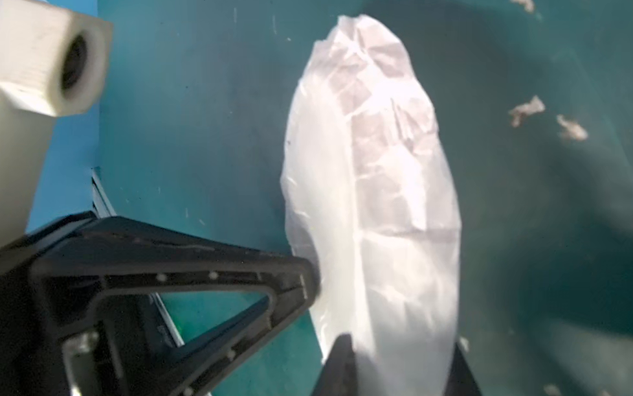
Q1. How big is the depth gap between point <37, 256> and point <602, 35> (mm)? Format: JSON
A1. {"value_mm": 76}

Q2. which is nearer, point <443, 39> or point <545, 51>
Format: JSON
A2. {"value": "point <545, 51>"}

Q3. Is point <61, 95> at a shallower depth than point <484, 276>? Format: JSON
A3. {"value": false}

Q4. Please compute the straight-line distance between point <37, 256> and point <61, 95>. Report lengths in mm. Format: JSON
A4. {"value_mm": 45}

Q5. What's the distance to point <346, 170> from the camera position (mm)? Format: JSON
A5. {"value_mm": 108}

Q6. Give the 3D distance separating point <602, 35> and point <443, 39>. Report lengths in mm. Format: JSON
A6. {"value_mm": 39}

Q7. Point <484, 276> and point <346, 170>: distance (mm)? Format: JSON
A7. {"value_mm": 41}

